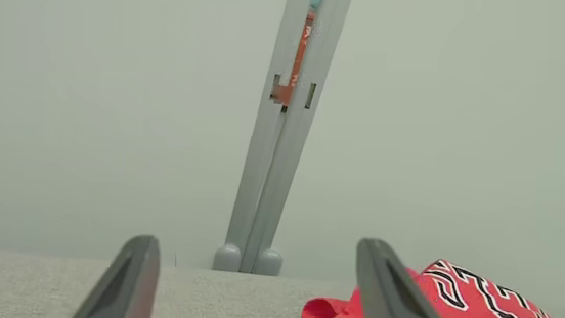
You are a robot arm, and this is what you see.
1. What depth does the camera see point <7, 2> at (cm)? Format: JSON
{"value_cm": 56.6}
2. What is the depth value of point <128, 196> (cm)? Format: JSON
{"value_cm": 68.0}
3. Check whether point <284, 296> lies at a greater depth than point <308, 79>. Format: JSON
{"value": false}
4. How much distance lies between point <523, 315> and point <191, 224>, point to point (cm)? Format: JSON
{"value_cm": 48.9}
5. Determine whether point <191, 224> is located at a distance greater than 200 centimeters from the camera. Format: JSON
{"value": false}
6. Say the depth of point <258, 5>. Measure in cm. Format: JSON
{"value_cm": 64.0}
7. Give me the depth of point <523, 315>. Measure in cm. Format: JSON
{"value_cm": 32.3}
